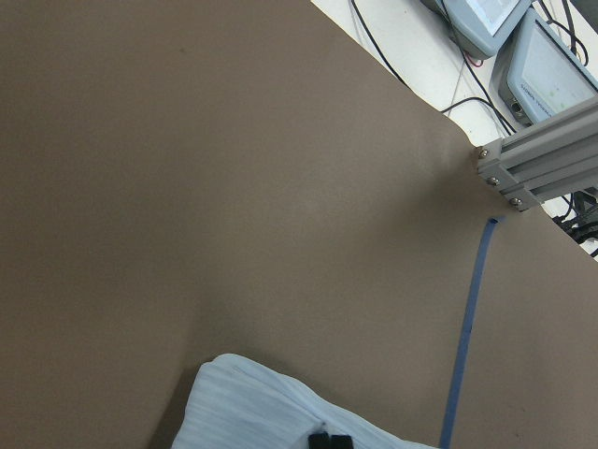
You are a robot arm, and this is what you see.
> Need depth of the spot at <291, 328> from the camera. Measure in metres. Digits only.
0.257
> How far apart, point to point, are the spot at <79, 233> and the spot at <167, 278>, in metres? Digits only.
0.048
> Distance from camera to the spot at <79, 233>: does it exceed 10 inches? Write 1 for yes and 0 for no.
0
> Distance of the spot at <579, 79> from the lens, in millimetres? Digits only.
740
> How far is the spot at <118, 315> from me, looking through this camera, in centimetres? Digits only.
21.1
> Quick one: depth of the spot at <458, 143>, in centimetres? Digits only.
38.7
